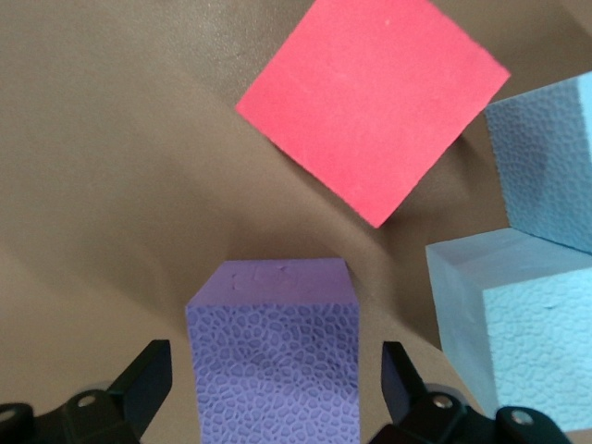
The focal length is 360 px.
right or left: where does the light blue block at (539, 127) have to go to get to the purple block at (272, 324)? left
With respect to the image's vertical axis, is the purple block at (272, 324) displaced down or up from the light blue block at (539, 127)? down
